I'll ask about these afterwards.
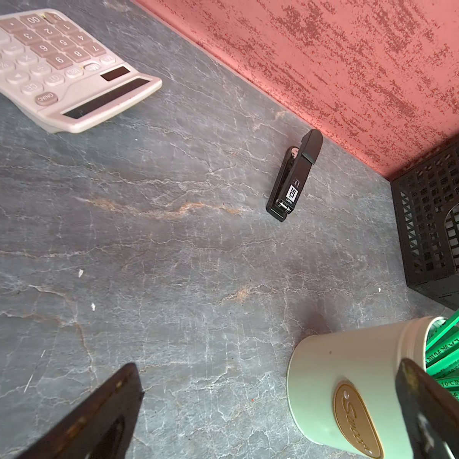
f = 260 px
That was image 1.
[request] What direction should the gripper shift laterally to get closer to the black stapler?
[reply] Right.
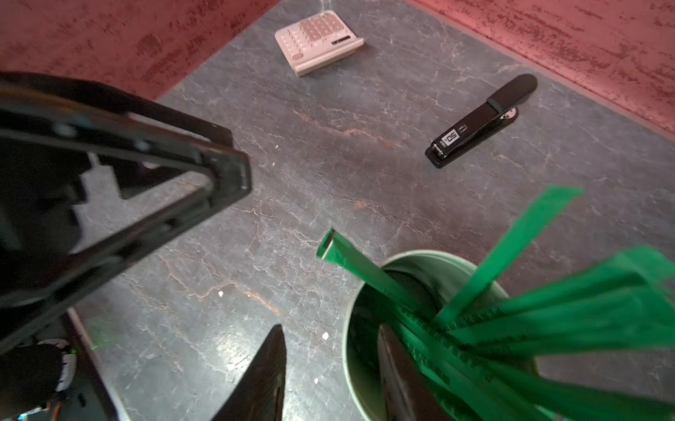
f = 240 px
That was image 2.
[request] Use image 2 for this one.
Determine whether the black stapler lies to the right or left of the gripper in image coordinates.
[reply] Right.
